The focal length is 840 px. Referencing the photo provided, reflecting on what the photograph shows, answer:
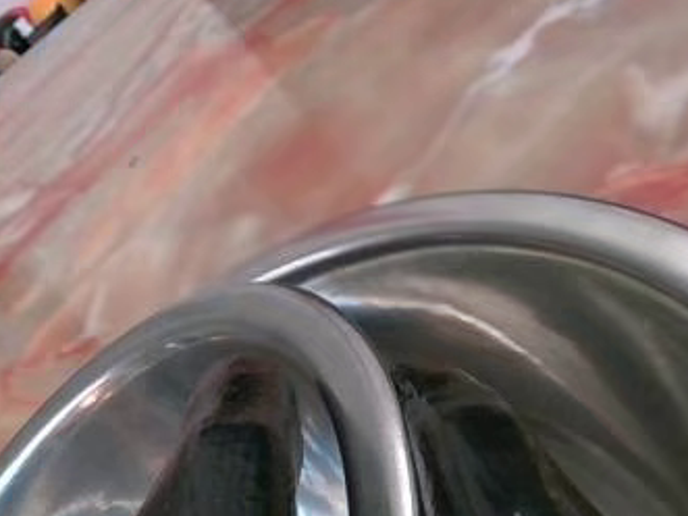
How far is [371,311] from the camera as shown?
14.9 centimetres

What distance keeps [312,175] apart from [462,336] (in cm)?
16.7

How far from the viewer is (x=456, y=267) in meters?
0.138

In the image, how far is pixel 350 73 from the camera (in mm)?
338

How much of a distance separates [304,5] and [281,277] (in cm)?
29.4

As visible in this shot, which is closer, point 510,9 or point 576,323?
point 576,323

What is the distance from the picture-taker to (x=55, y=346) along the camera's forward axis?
333 millimetres

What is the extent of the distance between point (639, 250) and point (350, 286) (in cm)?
5.2

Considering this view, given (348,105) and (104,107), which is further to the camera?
(104,107)

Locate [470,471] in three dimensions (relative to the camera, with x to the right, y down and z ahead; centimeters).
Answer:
(1.1, 1.8, 7.3)

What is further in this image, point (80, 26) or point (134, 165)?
point (80, 26)

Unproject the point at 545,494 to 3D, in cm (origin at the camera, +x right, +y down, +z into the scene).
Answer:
(1.7, 2.0, 7.0)

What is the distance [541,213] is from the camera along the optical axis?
0.420 feet

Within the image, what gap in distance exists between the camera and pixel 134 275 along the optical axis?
0.330 meters

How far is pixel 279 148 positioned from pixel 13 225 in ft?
0.758

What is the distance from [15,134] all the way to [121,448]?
0.546 metres

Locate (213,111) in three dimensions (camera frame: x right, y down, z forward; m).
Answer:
(-0.064, -0.070, 0.403)

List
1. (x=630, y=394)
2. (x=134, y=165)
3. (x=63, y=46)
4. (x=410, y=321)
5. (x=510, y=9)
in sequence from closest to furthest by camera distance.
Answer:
1. (x=630, y=394)
2. (x=410, y=321)
3. (x=510, y=9)
4. (x=134, y=165)
5. (x=63, y=46)

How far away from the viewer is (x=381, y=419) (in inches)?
3.26

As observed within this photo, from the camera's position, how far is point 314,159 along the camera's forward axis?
30.6 centimetres

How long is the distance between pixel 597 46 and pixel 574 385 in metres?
0.152

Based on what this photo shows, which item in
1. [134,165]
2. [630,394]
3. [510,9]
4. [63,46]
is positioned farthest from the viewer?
[63,46]

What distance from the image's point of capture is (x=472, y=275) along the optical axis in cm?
13.7
